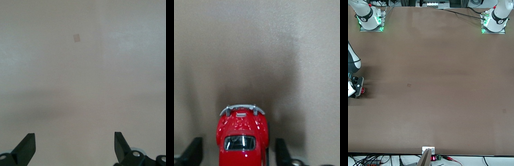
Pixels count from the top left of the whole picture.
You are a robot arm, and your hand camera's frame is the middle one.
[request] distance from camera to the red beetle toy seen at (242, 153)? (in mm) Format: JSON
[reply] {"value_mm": 117}
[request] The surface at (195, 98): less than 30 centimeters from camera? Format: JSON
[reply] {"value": true}
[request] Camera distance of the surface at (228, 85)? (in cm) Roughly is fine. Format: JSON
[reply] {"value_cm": 15}
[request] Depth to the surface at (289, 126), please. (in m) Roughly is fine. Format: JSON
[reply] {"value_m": 0.15}
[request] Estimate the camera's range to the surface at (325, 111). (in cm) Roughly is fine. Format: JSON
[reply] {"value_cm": 15}
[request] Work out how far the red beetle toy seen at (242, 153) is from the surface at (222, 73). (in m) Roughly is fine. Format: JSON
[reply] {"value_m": 0.07}
